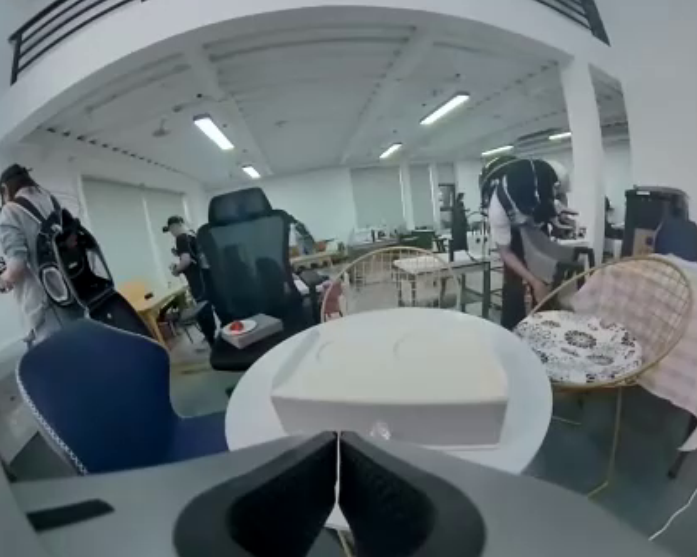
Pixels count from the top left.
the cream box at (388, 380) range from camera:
0.25 m
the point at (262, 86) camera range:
2.52 m
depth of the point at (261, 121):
3.43 m
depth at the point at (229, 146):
3.42 m
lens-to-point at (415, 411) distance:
0.22 m
